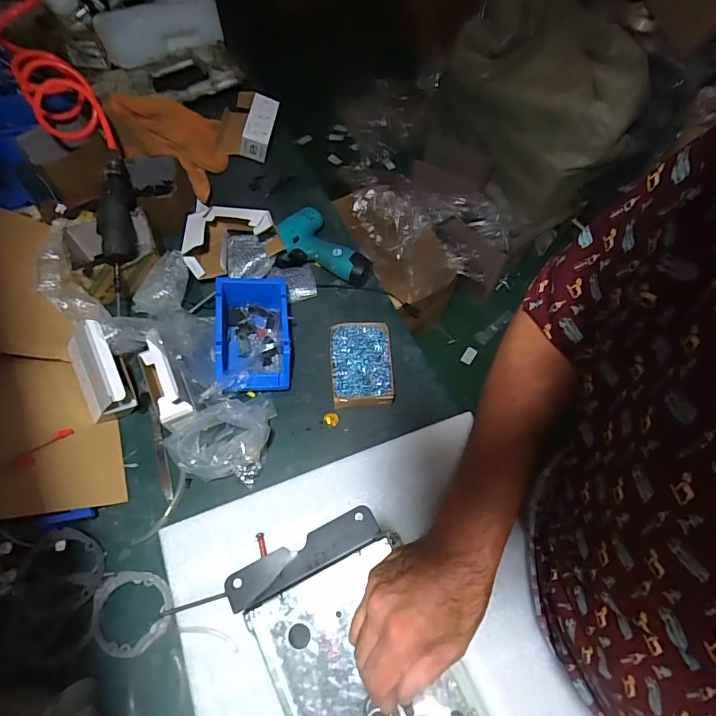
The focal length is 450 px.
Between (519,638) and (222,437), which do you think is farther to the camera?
(222,437)

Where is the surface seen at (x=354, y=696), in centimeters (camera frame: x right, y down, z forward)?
(-0.3, 28.2, 36.8)

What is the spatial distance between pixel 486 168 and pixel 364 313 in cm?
102.1

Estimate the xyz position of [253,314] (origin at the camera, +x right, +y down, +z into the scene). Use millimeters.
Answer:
(-184, -76, 796)

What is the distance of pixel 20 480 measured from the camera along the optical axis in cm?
59.0

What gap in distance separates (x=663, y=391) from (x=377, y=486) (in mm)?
492

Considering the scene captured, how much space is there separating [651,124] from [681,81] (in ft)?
0.391

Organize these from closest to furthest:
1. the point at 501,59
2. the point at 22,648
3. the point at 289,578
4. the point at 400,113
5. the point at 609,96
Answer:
1. the point at 289,578
2. the point at 22,648
3. the point at 609,96
4. the point at 501,59
5. the point at 400,113

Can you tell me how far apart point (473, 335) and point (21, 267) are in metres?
1.329

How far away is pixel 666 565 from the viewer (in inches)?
8.97

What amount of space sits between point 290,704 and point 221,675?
271 mm

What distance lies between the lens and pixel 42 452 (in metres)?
0.628

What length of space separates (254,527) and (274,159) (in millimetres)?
744

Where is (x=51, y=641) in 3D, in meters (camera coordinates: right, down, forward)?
(-0.388, 0.359, 0.564)

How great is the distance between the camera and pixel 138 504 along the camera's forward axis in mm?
672

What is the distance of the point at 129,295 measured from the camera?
2.613ft

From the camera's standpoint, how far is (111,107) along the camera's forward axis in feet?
2.794

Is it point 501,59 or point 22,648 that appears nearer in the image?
point 22,648

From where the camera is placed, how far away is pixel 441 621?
1.022 ft

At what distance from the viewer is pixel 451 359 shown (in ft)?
5.205

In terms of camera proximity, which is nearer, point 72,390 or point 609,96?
point 72,390

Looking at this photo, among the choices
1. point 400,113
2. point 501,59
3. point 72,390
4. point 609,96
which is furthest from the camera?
point 400,113

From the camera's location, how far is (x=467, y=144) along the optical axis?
1.491m
